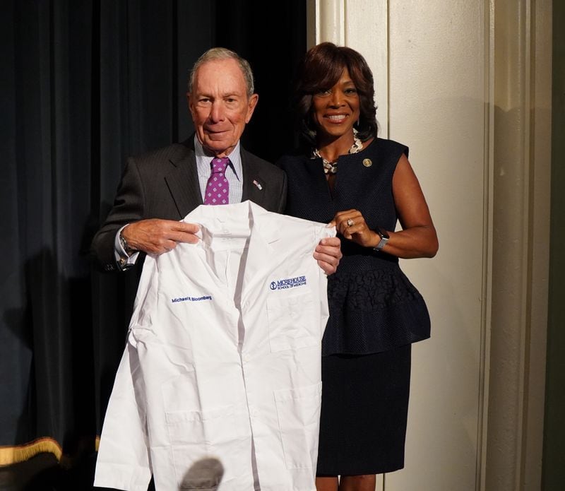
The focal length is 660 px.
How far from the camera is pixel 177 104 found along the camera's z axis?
2.82m

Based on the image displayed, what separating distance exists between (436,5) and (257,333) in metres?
1.58

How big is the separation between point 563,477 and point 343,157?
160 cm

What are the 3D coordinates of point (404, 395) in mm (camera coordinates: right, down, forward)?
(353, 436, 1922)

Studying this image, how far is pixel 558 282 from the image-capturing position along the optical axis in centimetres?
253

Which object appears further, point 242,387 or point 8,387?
point 8,387

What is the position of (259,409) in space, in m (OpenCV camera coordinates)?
(-0.06, 0.42, 1.69)

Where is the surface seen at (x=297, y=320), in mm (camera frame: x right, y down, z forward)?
(39, 193, 1708)

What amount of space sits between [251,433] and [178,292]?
40 cm

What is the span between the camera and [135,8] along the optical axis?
273 cm

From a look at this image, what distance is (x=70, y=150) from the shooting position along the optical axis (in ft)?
9.14

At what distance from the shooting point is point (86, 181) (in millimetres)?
2818

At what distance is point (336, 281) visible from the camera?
1869 millimetres

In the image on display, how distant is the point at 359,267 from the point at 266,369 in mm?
401

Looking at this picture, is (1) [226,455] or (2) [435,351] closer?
(1) [226,455]

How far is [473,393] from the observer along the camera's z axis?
264cm

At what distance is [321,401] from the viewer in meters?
1.88

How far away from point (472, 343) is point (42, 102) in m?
2.00

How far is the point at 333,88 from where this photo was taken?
1.88m

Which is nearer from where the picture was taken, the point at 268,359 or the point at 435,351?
the point at 268,359

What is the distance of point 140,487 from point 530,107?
1935 millimetres
